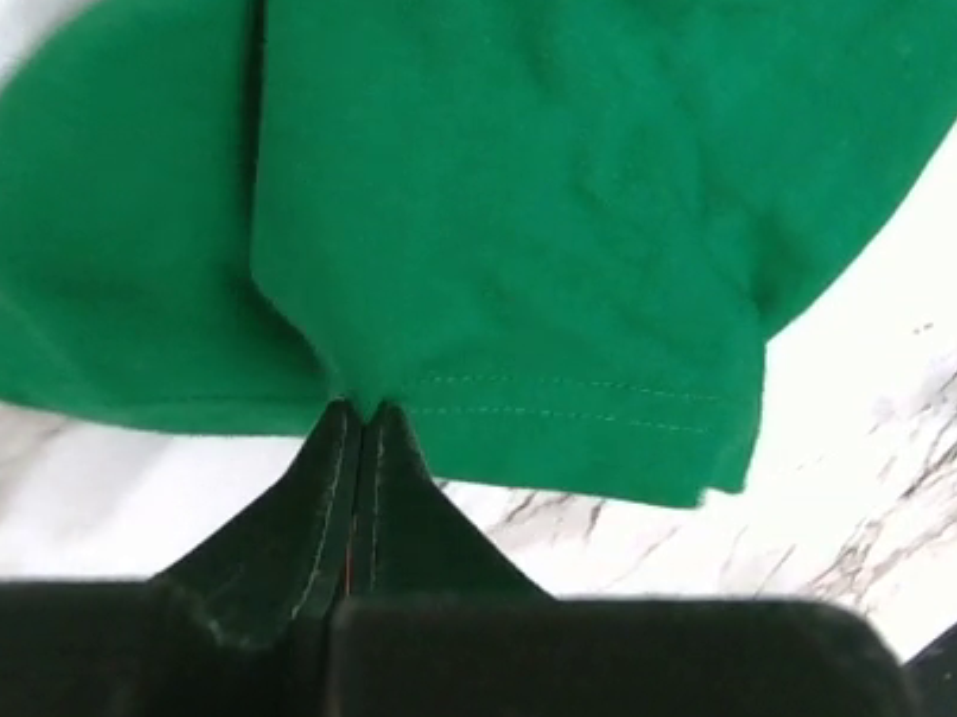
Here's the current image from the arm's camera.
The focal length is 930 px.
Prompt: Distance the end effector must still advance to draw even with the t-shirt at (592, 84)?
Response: approximately 2.2 in

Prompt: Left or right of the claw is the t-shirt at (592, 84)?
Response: right

